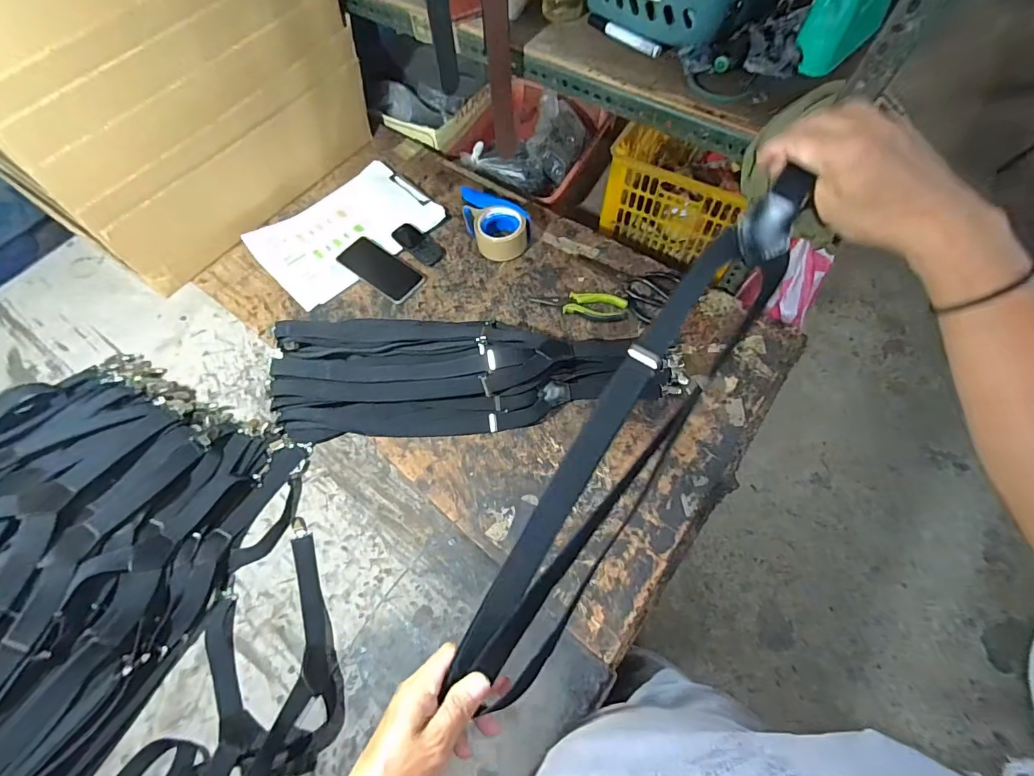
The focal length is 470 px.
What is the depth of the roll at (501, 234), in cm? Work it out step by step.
Edges: (501, 206), (501, 262)
Physical size across the view ≈ 10.6 cm
Size in the image = 262 - 206 = 56 px
Depth = focal length · physical size / size in the image = 470 · 10.6 / 56 = 89.0 cm
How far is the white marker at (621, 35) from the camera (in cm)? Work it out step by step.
Edges: (587, 19), (661, 54)
Physical size across the view ≈ 12.2 cm
Size in the image = √((661 - 587)² + (54 - 19)²) = 82 px
Depth = focal length · physical size / size in the image = 470 · 12.2 / 82 = 69.9 cm
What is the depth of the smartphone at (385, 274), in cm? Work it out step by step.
Edges: (348, 247), (413, 292)
Physical size across the view ≈ 14.9 cm
Size in the image = √((413 - 348)² + (292 - 247)²) = 79 px
Depth = focal length · physical size / size in the image = 470 · 14.9 / 79 = 88.6 cm
